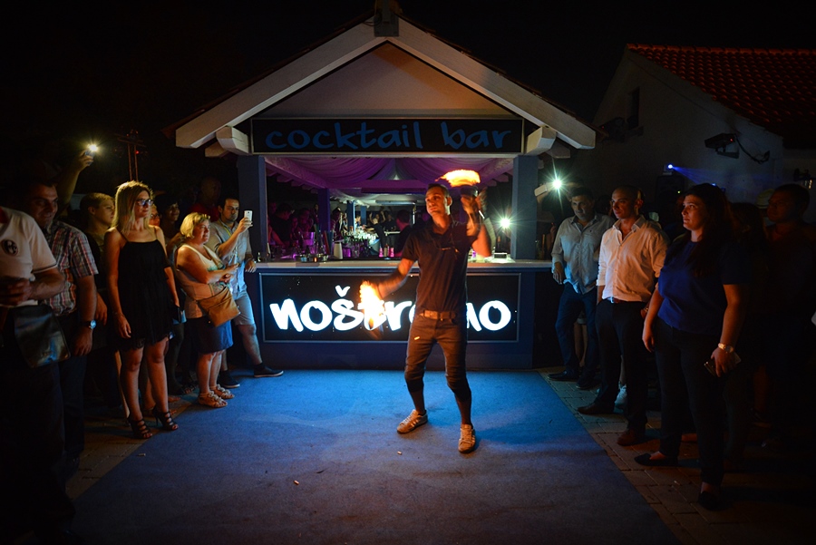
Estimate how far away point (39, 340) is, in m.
1.747
